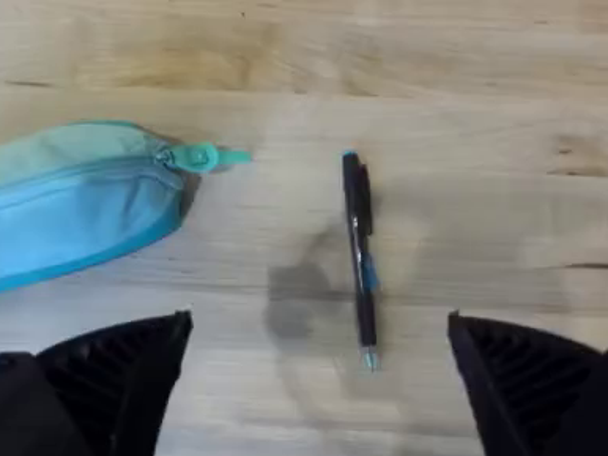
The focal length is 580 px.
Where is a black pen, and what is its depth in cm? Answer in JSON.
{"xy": [358, 261], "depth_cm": 38.6}
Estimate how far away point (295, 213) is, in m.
0.39
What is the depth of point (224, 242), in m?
0.40
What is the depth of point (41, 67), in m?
0.40
